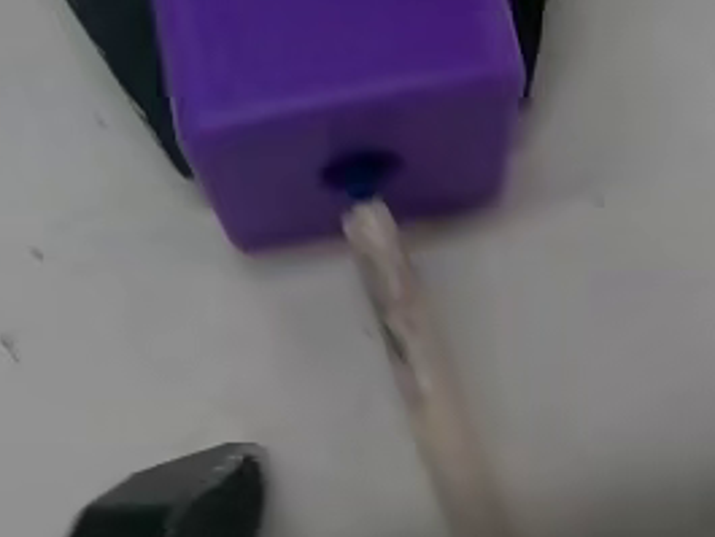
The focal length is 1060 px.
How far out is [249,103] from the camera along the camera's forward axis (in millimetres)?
90

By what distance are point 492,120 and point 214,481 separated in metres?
0.039

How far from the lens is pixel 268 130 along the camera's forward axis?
91 mm

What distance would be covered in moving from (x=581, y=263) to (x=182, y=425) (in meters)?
0.044

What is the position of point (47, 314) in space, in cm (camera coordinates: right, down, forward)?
(-3.2, 0.5, 11.0)

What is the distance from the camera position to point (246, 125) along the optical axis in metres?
0.090

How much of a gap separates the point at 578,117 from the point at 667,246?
0.017 m

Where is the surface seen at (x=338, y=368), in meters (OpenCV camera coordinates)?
(-0.002, 0.010, 0.106)

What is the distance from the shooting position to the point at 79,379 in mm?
108

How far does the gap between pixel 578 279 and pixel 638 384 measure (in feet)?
0.040

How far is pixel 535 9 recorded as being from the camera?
0.346 feet

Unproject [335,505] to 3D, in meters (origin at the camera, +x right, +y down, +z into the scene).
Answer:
(-0.002, 0.023, 0.101)

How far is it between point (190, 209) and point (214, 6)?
0.027 metres

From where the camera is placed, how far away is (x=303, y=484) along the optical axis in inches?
4.03

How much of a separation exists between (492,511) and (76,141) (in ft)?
0.191

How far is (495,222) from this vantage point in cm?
11.0

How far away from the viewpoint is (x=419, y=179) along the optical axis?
0.102 m

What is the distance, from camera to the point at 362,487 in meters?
0.102
